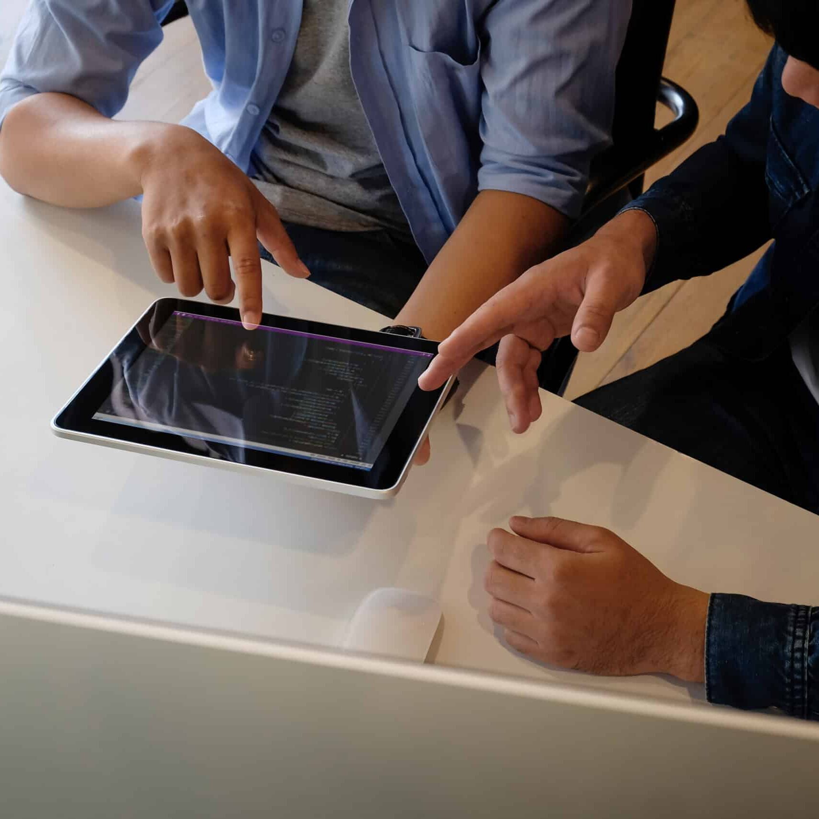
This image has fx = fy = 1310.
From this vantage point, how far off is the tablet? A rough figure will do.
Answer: 896 millimetres from the camera.
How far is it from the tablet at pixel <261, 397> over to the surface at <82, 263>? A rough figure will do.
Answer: Best guess: 268 millimetres.
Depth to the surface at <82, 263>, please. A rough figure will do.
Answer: Maybe 1074 millimetres.
